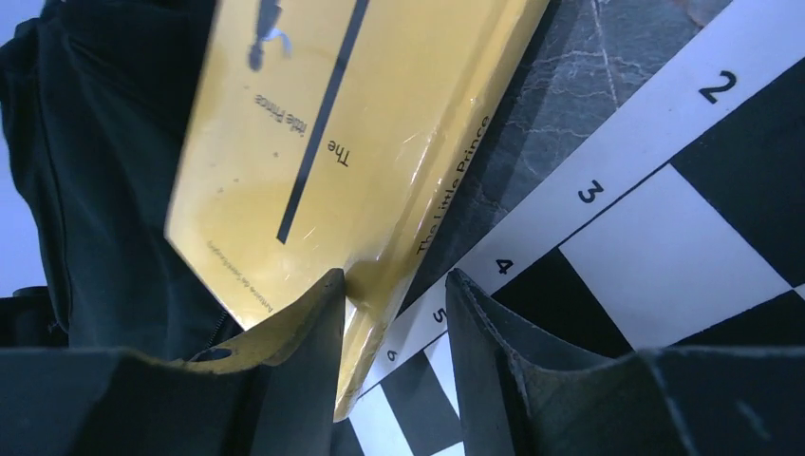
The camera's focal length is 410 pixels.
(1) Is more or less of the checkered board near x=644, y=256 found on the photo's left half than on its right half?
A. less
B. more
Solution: A
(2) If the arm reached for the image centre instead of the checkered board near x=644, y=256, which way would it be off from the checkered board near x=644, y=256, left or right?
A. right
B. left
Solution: B
